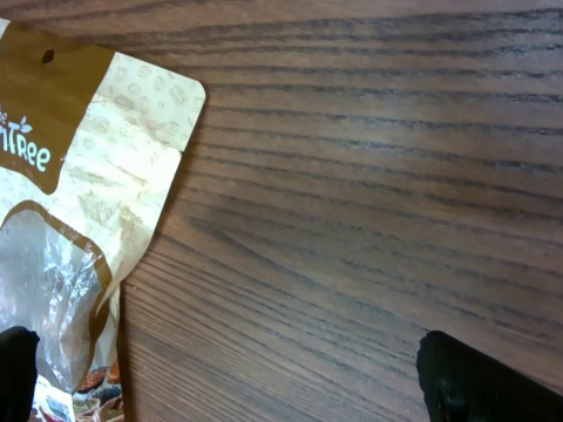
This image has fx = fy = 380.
1. which direction should the robot hand go, and how much, to face the packet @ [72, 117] straight on
Measure in metres.
left: 0.068, up: 0.041
2. would 0.05m of forward travel leave the gripper short of the packet
Answer yes or no.
yes
